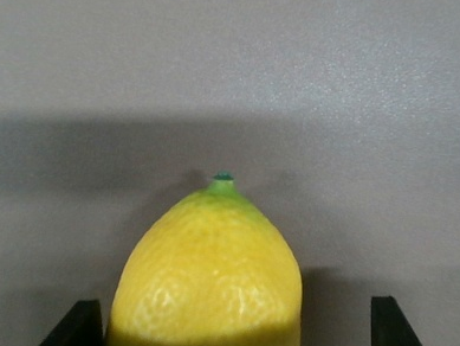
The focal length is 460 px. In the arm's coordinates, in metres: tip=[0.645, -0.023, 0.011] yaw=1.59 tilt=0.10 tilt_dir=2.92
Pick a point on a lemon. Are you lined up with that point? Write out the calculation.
Lemon: pixel (203, 307)
Spot straight below the gripper: (237, 305)
Gap right in the picture ≈ -0.008 m
Gap up in the picture ≈ 0.014 m
Picture right, in the arm's axes = (cos(yaw), sin(yaw)) = (cos(1.59), sin(1.59)) = (-0.019, 1.000)
Picture up, in the arm's axes = (-sin(yaw), cos(yaw)) = (-1.000, -0.019)
Move = gap right * picture right + gap up * picture up = -0.008 * (-0.019, 1.000) + 0.014 * (-1.000, -0.019) = (-0.014, -0.008) m
New position = tip + move = (0.645, -0.023) + (-0.014, -0.008) = (0.631, -0.031) m
Distance to move = sqrt((-0.014)^2 + (-0.008)^2) = 0.016 m
Lined up (within 0.02 m)? 0.016 < 0.02, so yes
